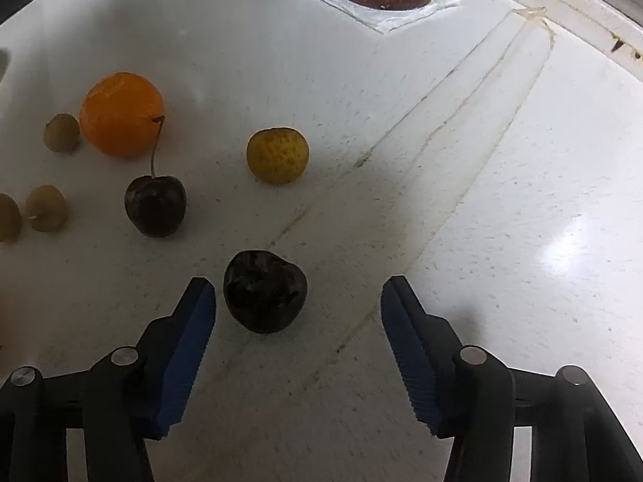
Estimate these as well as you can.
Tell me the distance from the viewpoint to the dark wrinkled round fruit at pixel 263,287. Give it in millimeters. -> 121 millimeters
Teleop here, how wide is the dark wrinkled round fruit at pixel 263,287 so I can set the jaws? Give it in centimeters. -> 2.9 centimeters
